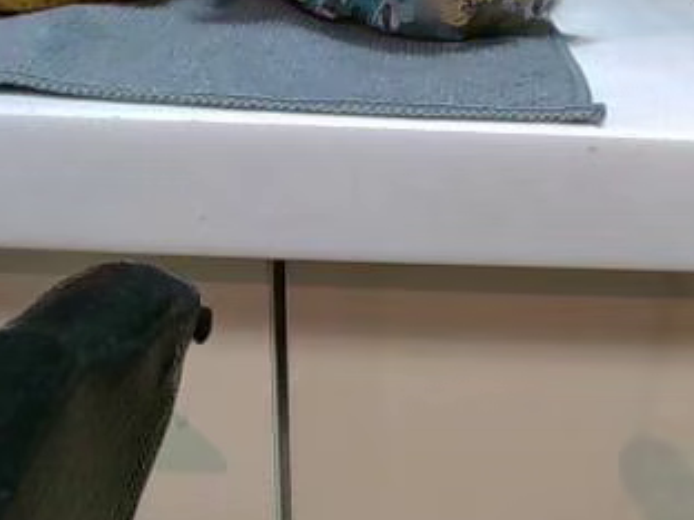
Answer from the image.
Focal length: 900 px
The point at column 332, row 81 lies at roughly 211 mm from the camera.
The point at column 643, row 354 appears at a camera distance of 240 mm.
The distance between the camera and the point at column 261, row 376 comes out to 252 mm.
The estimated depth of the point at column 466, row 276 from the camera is 231 mm.
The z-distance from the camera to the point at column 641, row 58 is 242 mm.
